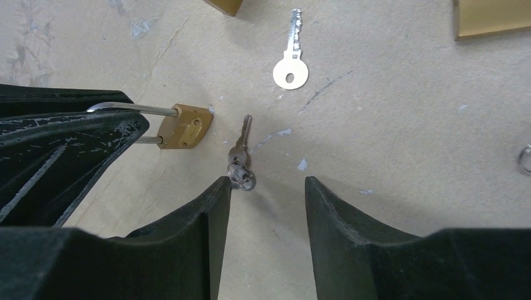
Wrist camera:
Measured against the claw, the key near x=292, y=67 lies right.
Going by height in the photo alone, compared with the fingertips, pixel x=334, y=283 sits lower.
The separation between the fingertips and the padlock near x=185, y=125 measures 6.4 cm.
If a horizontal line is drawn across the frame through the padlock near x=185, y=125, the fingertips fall below it.
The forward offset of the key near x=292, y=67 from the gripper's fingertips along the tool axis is 5.3 cm.
